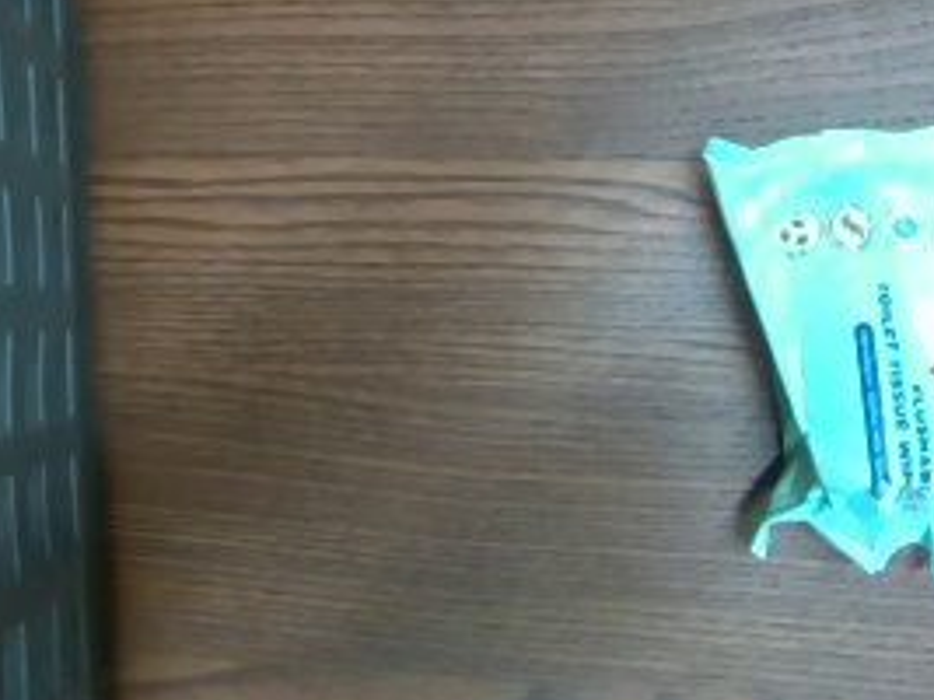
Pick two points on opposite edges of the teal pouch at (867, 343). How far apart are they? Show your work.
True size ~ 12.3 cm
Endpoints: (855, 129), (880, 570)
Size in the image = sqrt((880 - 855)**2 + (570 - 129)**2) = 442 px
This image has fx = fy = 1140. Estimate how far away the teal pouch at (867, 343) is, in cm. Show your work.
Distance from the camera = focal length * true size / size in the image = 1140 * 12.3 / 442 = 31.7 cm
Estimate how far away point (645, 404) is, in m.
0.35
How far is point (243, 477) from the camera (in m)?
0.37
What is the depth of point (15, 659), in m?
0.29
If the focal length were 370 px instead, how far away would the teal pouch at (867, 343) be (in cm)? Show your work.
Distance from the camera = focal length * true size / size in the image = 370 * 12.3 / 442 = 10.3 cm
